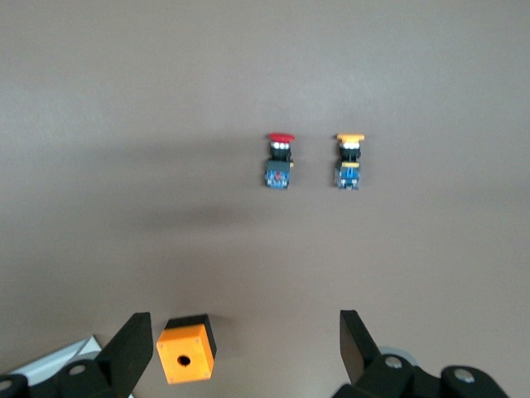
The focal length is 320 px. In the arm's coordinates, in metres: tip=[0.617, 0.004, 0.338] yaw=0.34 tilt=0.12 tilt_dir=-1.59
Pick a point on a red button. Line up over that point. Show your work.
Red button: at (280, 158)
Going straight down, the gripper lands at: (267, 188)
Offset right in the image ≈ 0.021 m
Offset up in the image ≈ 0.049 m
Image right, in the arm's axes = (cos(yaw), sin(yaw)) = (cos(0.34), sin(0.34)) = (0.943, 0.333)
Image up, in the arm's axes = (-sin(yaw), cos(yaw)) = (-0.333, 0.943)
Move = offset right * image right + offset up * image up = 0.021 * (0.943, 0.333) + 0.049 * (-0.333, 0.943) = (0.003, 0.053) m
New position = tip + move = (0.617, 0.004) + (0.003, 0.053) = (0.620, 0.057) m
Distance to move = sqrt(0.003^2 + 0.053^2) = 0.053 m
Lined up before the move (within 0.02 m)? 0.053 >= 0.02, so no
